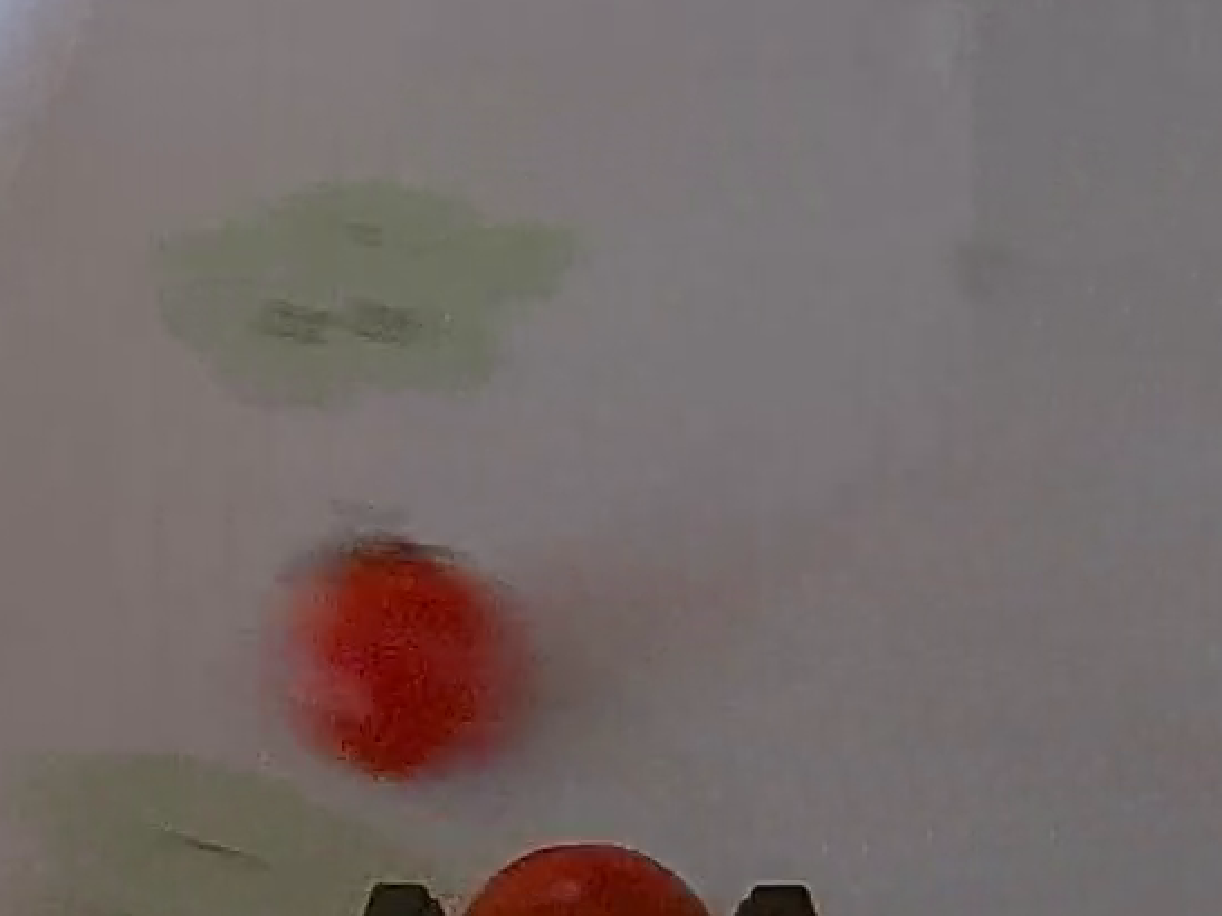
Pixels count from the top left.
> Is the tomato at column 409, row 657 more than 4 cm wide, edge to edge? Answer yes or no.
No
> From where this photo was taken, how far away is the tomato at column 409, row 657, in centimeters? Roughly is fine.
17 cm or so.
